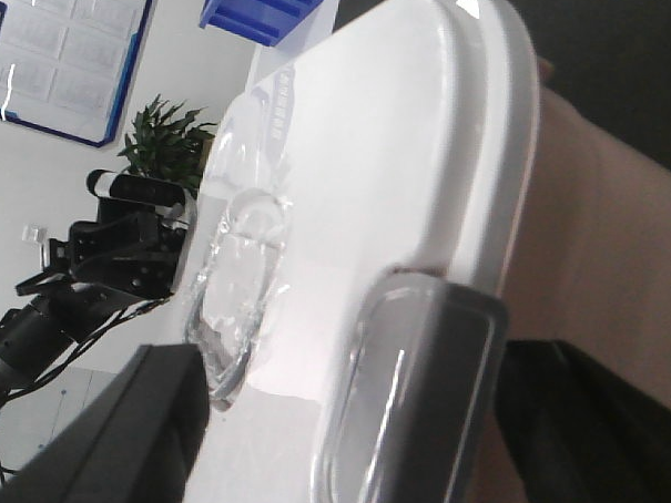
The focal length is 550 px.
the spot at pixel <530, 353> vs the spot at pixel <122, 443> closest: The spot at pixel <122, 443>
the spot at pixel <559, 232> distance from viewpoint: 0.131 m
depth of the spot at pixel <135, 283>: 0.433 m
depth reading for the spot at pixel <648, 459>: 0.072 m
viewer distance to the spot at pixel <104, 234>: 0.432 m
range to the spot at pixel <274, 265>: 0.174 m
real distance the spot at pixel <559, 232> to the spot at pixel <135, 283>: 0.369 m
